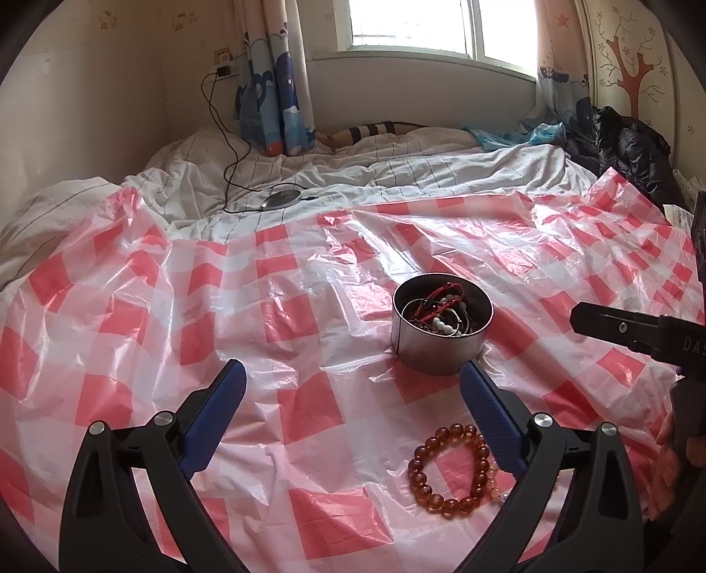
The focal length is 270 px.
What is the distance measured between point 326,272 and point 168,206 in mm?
465

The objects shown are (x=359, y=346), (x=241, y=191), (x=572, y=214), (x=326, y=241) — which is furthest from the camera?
(x=241, y=191)

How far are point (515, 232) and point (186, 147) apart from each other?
2.864 ft

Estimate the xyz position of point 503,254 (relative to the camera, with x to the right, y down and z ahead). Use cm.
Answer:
(23.1, -4.9, 36.3)

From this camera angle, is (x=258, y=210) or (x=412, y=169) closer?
(x=258, y=210)

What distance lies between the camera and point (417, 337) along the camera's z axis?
220mm

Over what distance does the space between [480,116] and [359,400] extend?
50.81 inches

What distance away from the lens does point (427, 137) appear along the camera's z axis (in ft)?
2.891

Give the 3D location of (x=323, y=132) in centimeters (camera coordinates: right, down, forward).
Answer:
(-10.7, -61.0, 94.9)

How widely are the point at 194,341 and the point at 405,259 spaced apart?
292mm

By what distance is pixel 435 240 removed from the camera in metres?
0.373

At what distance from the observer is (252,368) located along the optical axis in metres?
0.239

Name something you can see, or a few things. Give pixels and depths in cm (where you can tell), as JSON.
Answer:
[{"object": "white striped quilt", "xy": [397, 176], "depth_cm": 68.8}, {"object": "curtain", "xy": [274, 88], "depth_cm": 67.3}, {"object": "amber bead bracelet", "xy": [450, 470]}, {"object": "red-and-white checked plastic sheet", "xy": [309, 410], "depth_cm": 21.5}, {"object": "round metal tin", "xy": [441, 348], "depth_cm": 21.3}]

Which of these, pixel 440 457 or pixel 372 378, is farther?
pixel 372 378

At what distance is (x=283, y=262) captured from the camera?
0.367 meters

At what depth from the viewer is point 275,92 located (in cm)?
68.0

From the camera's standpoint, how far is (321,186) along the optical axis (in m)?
0.703

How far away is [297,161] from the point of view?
0.778 meters
